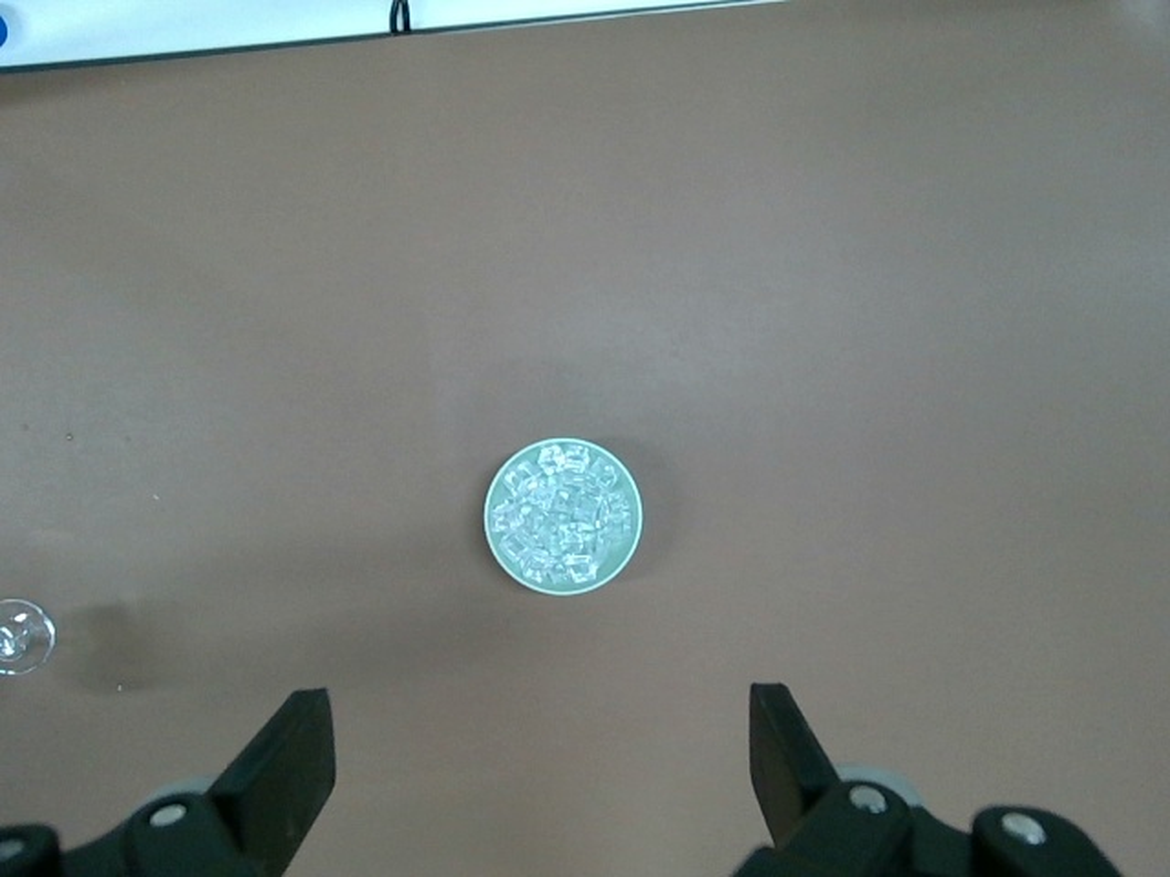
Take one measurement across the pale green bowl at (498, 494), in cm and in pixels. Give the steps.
True span ≈ 13.5 cm
Opposite edges: (563, 439), (563, 594)
Apparent span = 594 - 439 = 155 px
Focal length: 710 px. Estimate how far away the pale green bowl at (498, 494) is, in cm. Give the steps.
Distance from the camera = focal length * true span / apparent span = 710 * 13.5 / 155 = 61.8 cm
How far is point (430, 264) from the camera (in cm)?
64.2
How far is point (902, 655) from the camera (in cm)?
66.8
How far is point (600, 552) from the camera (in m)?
0.618
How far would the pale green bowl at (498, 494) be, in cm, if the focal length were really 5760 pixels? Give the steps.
Distance from the camera = focal length * true span / apparent span = 5760 * 13.5 / 155 = 501.7 cm
